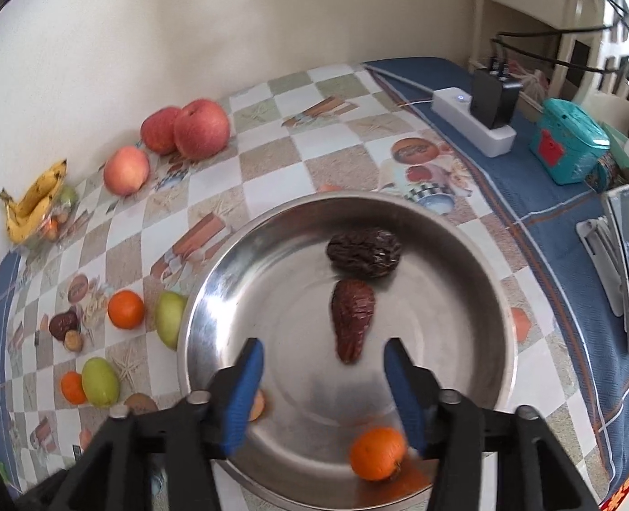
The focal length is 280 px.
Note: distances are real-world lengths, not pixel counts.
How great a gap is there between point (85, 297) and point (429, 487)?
0.390 m

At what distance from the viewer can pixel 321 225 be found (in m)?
0.226

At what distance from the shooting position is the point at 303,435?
0.534 feet

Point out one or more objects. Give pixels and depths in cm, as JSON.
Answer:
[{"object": "steel bowl", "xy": [494, 315], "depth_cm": 15.5}]

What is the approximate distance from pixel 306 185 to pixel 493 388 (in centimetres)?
23.0

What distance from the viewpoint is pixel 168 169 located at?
337mm

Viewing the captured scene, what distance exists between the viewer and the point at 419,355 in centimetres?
17.7

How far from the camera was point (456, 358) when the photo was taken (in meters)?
0.168

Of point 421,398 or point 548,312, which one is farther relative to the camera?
point 548,312

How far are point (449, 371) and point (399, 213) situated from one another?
12.3 cm

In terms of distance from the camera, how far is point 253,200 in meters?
0.261

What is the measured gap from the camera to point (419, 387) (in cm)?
7.8

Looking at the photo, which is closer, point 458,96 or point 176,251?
point 176,251

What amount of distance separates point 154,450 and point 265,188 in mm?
240

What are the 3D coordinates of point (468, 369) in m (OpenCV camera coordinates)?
(0.107, 0.077, 0.159)

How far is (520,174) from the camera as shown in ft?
0.779

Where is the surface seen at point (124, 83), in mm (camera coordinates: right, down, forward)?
(-313, -291, 312)

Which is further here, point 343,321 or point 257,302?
point 257,302
